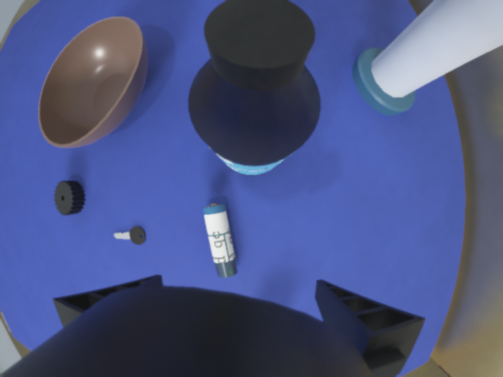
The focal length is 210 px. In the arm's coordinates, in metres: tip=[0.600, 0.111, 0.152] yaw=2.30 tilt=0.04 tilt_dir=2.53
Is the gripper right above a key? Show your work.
Key: at (133, 235)
Where the gripper would land: (242, 237)
Error right in the picture ≈ -0.122 m
Error up in the picture ≈ -0.003 m
Picture right, in the arm's axes = (cos(yaw), sin(yaw)) = (cos(2.30), sin(2.30)) = (-0.666, 0.746)
Picture up, in the arm's axes = (-sin(yaw), cos(yaw)) = (-0.746, -0.666)
Move = error right × picture right + error up × picture up = -0.122 × (-0.666, 0.746) + (-0.003) × (-0.746, -0.666) = (0.083, -0.089) m
Goal = tip + move = (0.600, 0.111) + (0.083, -0.089) = (0.683, 0.022) m
Length of the move = √(0.083² + (-0.089)²) = 0.122 m
Lined up (within 0.02 m)? 0.122 ≥ 0.02, so no
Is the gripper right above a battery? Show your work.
Battery: at (220, 240)
Where the gripper would land: (242, 237)
Error right in the picture ≈ -0.020 m
Error up in the picture ≈ 0.002 m
Picture right, in the arm's axes = (cos(yaw), sin(yaw)) = (cos(2.30), sin(2.30)) = (-0.666, 0.746)
Picture up, in the arm's axes = (-sin(yaw), cos(yaw)) = (-0.746, -0.666)
Move = error right × picture right + error up × picture up = -0.020 × (-0.666, 0.746) + 0.002 × (-0.746, -0.666) = (0.012, -0.016) m
Goal = tip + move = (0.600, 0.111) + (0.012, -0.016) = (0.612, 0.095) m
Length of the move = √(0.012² + (-0.016)²) = 0.02000 m
Lined up (within 0.02 m)? 0.02000 ≥ 0.02, so no
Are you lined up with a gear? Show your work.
Gear: at (69, 197)
Where the gripper would land: (242, 237)
Error right in the picture ≈ -0.206 m
Error up in the picture ≈ 0.038 m
Picture right, in the arm's axes = (cos(yaw), sin(yaw)) = (cos(2.30), sin(2.30)) = (-0.666, 0.746)
Picture up, in the arm's axes = (-sin(yaw), cos(yaw)) = (-0.746, -0.666)
Move = error right × picture right + error up × picture up = -0.206 × (-0.666, 0.746) + 0.038 × (-0.746, -0.666) = (0.109, -0.179) m
Goal = tip + move = (0.600, 0.111) + (0.109, -0.179) = (0.709, -0.068) m
Length of the move = √(0.109² + (-0.179)²) = 0.210 m
Lined up (within 0.02 m)? 0.210 ≥ 0.02, so no
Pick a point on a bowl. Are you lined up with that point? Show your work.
Bowl: at (93, 83)
Where the gripper would land: (242, 237)
Error right in the picture ≈ -0.200 m
Error up in the picture ≈ 0.186 m
Picture right, in the arm's axes = (cos(yaw), sin(yaw)) = (cos(2.30), sin(2.30)) = (-0.666, 0.746)
Picture up, in the arm's axes = (-sin(yaw), cos(yaw)) = (-0.746, -0.666)
Move = error right × picture right + error up × picture up = -0.200 × (-0.666, 0.746) + 0.186 × (-0.746, -0.666) = (-0.006, -0.273) m
Goal = tip + move = (0.600, 0.111) + (-0.006, -0.273) = (0.594, -0.162) m
Length of the move = √((-0.006)² + (-0.273)²) = 0.273 m
Lined up (within 0.02 m)? 0.273 ≥ 0.02, so no
